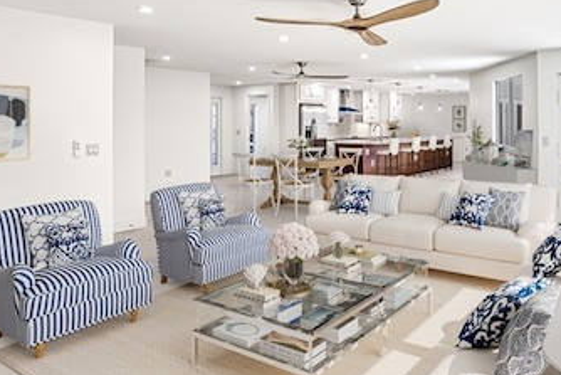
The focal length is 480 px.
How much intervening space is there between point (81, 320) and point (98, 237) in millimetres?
765

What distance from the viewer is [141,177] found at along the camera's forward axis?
7.14m

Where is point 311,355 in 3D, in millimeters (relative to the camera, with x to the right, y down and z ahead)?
(187, 861, 2647)

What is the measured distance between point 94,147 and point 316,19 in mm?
2642

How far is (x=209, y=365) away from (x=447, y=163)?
479 inches

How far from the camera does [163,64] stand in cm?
844

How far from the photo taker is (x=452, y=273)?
4.52m

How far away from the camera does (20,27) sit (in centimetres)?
466

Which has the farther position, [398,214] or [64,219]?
[398,214]

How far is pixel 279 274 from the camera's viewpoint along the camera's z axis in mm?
3355

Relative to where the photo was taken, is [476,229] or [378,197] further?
[378,197]

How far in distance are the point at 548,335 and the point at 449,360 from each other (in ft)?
3.41

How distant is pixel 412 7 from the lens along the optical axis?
286 centimetres

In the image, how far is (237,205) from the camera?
8587mm

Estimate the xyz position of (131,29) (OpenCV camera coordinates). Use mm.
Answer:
(-1596, -1759, 5374)

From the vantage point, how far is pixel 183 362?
3.21 metres

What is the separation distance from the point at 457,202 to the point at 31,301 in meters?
3.50

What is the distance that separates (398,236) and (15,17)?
4089 millimetres

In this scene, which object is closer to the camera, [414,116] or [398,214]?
[398,214]

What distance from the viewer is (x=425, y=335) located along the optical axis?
3334 mm

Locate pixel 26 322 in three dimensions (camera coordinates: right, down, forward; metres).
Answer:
(-1.49, 0.77, 3.31)

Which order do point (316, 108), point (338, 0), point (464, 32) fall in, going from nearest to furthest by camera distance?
point (338, 0), point (464, 32), point (316, 108)

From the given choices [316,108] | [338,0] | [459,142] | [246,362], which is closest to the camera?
[246,362]
